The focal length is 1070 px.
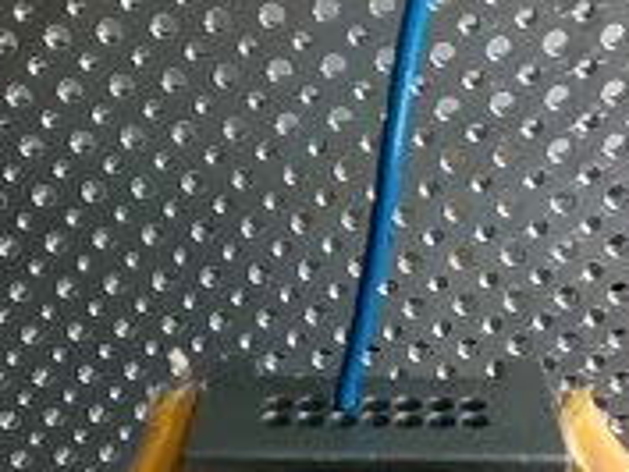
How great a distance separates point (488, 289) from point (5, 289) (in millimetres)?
196

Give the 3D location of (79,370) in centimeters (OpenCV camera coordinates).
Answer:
(-9.9, 5.7, 45.5)

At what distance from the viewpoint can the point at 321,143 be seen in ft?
1.335

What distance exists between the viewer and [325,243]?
0.419 metres

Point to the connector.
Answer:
(382, 434)

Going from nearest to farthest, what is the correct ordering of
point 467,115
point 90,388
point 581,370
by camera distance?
point 467,115
point 581,370
point 90,388

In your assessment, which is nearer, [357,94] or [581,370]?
[357,94]

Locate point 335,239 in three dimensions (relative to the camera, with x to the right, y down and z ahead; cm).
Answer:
(0.8, 0.1, 42.2)

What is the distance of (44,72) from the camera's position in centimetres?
40.6

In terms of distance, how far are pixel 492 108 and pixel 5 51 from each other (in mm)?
181

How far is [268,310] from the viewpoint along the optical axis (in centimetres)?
43.6

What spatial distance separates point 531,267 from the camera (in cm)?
41.3

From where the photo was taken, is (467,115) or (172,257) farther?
(172,257)

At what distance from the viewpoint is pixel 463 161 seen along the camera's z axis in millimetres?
402

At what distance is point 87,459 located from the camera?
47.1cm

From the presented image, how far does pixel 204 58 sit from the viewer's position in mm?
397

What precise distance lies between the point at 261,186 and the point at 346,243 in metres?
0.040

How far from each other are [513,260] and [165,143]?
5.58 inches
